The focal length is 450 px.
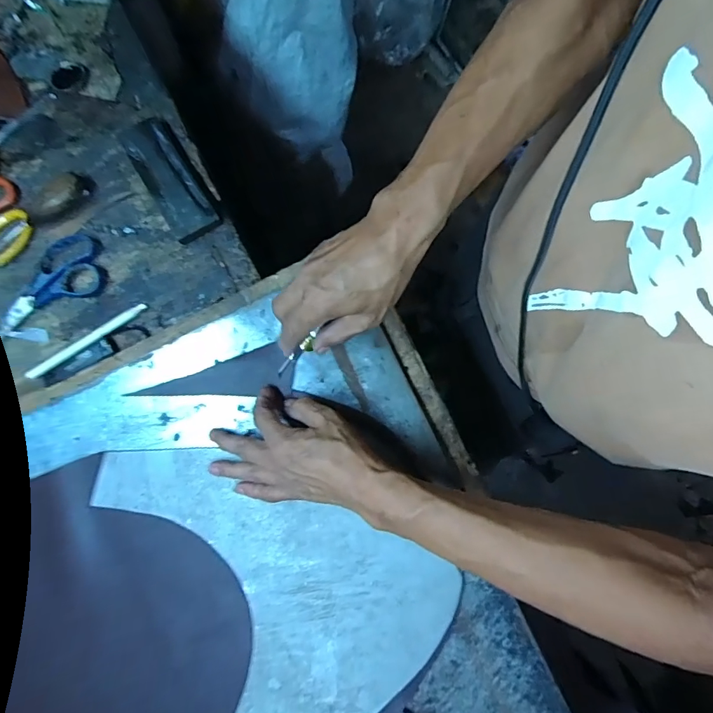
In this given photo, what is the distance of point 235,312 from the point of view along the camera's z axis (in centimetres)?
44.2

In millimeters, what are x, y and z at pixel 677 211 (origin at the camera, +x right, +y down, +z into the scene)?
(153, -69, 213)

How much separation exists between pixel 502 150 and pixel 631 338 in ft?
0.55

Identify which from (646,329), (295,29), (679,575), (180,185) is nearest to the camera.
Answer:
(646,329)

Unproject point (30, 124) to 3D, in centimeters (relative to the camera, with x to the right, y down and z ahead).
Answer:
(-39.1, -27.8, 53.4)

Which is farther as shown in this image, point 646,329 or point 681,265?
point 646,329

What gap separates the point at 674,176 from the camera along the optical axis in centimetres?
22.0

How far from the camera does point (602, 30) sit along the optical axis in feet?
0.98

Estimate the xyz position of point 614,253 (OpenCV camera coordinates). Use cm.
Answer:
(15.6, -6.2, 26.9)

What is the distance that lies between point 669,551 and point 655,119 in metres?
0.25

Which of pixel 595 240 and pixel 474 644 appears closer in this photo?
pixel 595 240

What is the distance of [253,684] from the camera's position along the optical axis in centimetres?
40.5

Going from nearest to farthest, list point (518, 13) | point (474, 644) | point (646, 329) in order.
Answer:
point (646, 329), point (518, 13), point (474, 644)

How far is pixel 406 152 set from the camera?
151.6cm

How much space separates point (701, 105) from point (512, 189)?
0.24 meters

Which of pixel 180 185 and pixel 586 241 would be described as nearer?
pixel 586 241

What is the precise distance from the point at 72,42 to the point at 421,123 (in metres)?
1.18

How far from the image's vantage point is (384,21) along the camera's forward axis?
4.074 feet

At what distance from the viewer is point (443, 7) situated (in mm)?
1285

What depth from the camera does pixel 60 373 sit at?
472mm

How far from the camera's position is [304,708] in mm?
396

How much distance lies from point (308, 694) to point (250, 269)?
0.41 m

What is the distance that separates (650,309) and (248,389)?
0.34 meters
